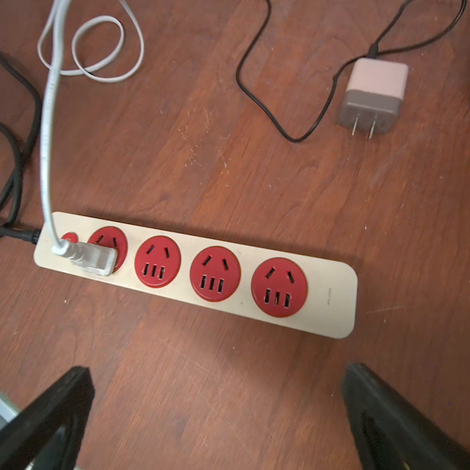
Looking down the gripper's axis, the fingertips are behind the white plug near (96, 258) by 94 mm.
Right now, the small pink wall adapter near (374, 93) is 217 mm from the gripper tips.
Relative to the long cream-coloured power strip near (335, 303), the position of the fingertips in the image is lower.
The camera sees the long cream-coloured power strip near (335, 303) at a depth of 166 mm.
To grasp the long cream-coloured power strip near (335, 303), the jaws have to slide right.
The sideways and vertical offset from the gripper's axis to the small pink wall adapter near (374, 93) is 116 mm to the right and 86 mm up.
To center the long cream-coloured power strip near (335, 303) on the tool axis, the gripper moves 72 mm to the right and 24 mm down.
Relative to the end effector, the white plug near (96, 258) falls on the left.
